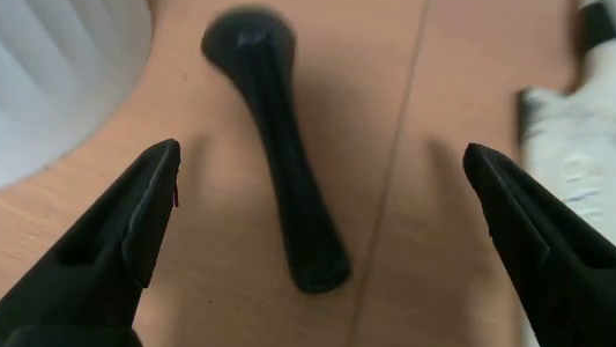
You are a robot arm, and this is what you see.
[request] how far away is the point at (161, 287) from the camera in this shot
A) 11 inches B) 17 inches C) 7 inches
[reply] C
[request] what is distance of the point at (242, 314) to the camera
A) 46 inches B) 24 inches C) 13 inches D) 7 inches
[reply] D
[request] How far away from the viewer does the point at (495, 264) sit?
A) 7 inches B) 4 inches C) 15 inches D) 31 inches
[reply] A
[request] Along the viewing direction, how far away is the point at (395, 295)?
A) 7 inches B) 4 inches
[reply] A
